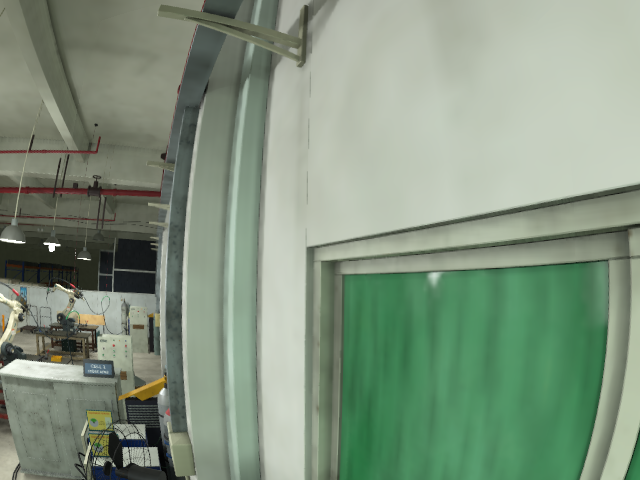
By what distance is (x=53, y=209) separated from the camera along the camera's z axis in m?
9.145

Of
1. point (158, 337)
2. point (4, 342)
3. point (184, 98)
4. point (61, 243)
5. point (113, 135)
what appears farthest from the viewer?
point (61, 243)

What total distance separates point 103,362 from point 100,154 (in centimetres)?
467.7

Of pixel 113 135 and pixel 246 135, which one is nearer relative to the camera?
pixel 246 135

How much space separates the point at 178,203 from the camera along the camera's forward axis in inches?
57.67

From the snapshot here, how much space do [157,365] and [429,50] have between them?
8.743m

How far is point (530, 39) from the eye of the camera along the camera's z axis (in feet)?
1.113

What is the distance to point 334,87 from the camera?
33.09 inches

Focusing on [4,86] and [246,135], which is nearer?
[246,135]

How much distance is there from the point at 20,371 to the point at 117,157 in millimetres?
4782

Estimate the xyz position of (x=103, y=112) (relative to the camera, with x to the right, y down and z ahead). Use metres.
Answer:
(-3.616, -2.130, 4.292)

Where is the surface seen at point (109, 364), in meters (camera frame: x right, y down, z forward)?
(-2.173, 1.285, 2.690)

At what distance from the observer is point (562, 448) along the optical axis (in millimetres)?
315

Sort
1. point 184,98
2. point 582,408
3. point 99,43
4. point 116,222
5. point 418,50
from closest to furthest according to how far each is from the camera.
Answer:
point 582,408, point 418,50, point 184,98, point 99,43, point 116,222

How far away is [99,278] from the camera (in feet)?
32.515

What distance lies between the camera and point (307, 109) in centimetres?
98.5

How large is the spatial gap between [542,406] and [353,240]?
1.736 ft

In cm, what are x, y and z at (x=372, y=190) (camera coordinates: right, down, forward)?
(11.0, -10.3, 66.7)

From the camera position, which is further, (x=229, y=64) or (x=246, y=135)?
(x=229, y=64)

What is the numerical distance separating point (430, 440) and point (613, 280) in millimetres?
461

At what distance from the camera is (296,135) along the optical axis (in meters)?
1.044

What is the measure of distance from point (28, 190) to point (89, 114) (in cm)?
200.3

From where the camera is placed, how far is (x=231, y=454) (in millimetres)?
1225
